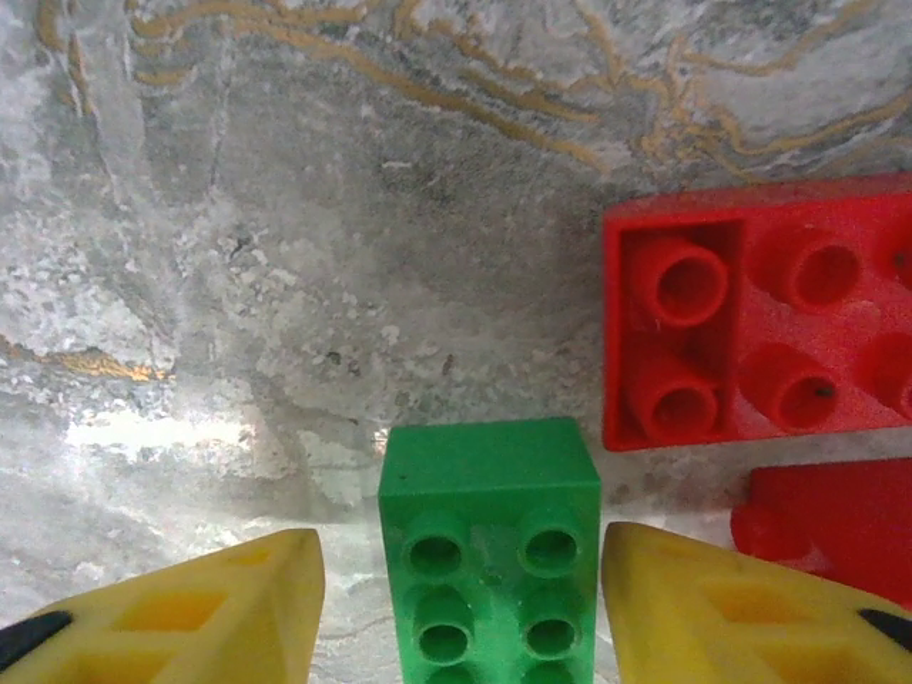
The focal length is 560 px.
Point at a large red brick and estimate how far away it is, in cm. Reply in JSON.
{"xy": [755, 321], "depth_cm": 6.9}
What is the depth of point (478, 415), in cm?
9.5
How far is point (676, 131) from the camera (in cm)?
7.9
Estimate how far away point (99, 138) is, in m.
0.078
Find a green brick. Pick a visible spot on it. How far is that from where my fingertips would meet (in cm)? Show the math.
Where the fingertips would meet: pixel (464, 553), depth ≈ 9.3 cm
Green brick: pixel (489, 549), depth ≈ 8.1 cm
Forward = object depth - fingertip depth = 8.1 - 9.3 = -1.2 cm
Right of the fingertips ≈ 0.4 cm
Down from the fingertips ≈ -0.5 cm
Straight-line distance = √(forward² + right² + down²) = √((-1.2)² + 0.4² + (-0.5)²) = 1.4 cm
